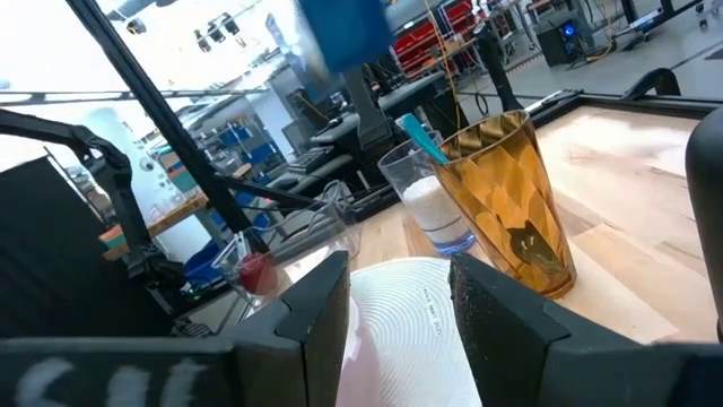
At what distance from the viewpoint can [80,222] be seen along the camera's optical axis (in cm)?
263.5

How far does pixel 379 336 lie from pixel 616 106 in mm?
570

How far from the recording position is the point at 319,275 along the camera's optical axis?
0.09 metres

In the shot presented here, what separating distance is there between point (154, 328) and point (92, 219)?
955mm

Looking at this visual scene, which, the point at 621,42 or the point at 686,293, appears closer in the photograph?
the point at 686,293

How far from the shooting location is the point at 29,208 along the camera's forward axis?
2.40 meters

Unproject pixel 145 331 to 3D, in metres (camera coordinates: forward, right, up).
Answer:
(2.823, -1.740, -0.973)

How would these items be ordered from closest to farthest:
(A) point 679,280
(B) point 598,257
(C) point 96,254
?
1. (A) point 679,280
2. (B) point 598,257
3. (C) point 96,254

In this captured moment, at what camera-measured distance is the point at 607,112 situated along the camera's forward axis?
625 millimetres

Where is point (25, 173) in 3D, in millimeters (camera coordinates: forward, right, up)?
(2464, -2335, 224)

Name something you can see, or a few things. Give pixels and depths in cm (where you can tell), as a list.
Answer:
- blue-handled spoon [417,133]: 33.2 cm
- clear glass [427,198]

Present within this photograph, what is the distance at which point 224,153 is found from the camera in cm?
496.2

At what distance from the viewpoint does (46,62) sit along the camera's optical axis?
12.887 feet

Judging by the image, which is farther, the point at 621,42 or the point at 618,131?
the point at 621,42

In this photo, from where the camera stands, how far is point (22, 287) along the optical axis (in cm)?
224.7

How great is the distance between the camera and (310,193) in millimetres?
1317

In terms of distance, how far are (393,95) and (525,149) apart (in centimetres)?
123.8

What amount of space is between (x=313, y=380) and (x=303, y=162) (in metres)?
1.52
